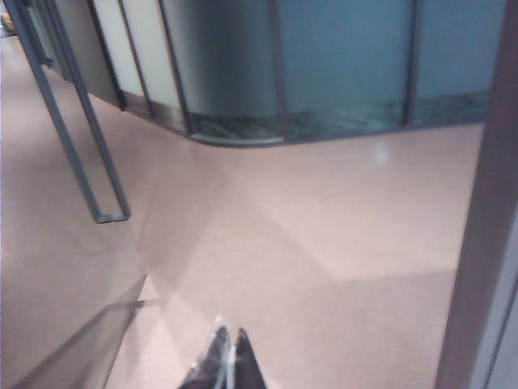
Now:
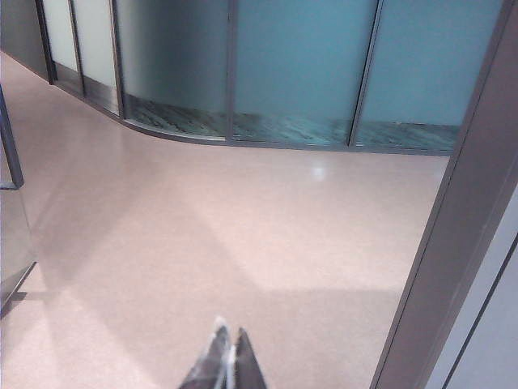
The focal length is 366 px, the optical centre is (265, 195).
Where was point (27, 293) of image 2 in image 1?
[145, 301]
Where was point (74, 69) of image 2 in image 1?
[140, 95]
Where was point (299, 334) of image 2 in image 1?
[378, 317]
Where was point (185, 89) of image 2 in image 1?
[241, 98]
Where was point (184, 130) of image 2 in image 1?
[244, 136]
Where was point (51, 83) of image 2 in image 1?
[122, 109]
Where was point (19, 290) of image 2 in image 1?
[139, 299]
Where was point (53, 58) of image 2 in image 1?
[121, 88]
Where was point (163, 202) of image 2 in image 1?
[237, 208]
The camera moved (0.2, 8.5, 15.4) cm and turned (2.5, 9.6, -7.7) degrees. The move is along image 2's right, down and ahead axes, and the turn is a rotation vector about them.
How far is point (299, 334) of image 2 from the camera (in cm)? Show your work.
Match in image 1: (378, 317)
Lens distortion: small
Without the rotation = (378, 317) rotated by (-2.5, -9.6, 7.7) degrees = (297, 340)
Shift in y = 340 - 334 = 6 px, too small to triangulate
Estimated depth ≈ 123.6 cm
